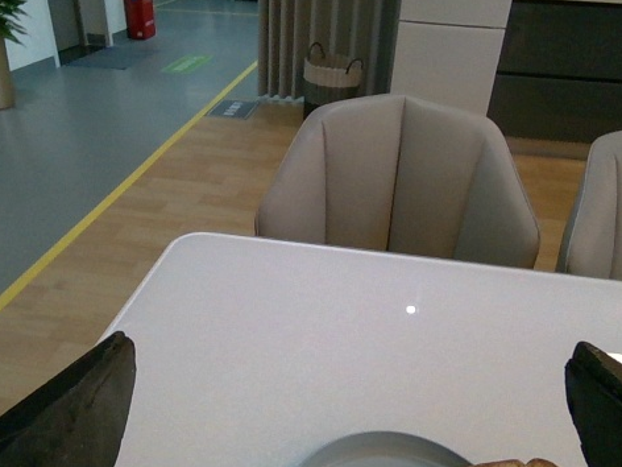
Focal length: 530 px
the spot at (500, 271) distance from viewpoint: 30.8in.
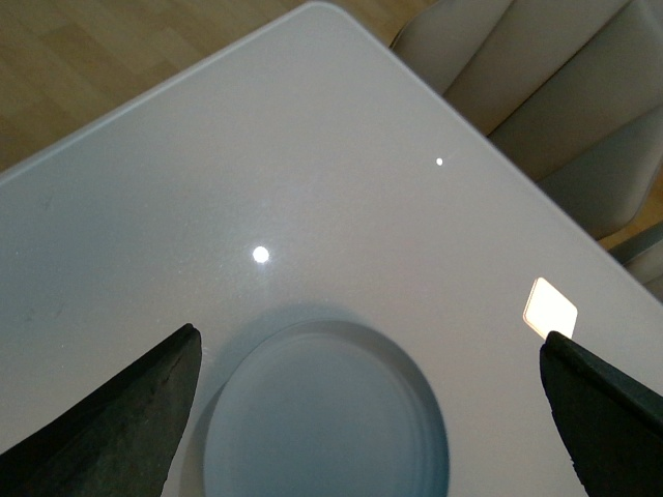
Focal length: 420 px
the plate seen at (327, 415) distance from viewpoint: 13.1in.
